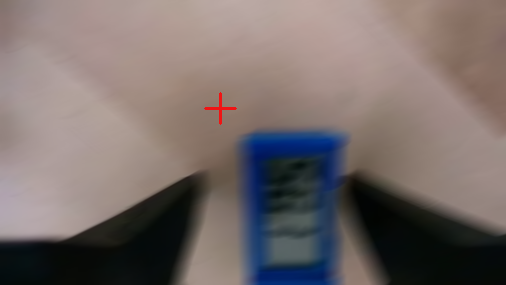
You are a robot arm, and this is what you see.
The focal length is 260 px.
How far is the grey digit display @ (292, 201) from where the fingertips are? 2.3 cm
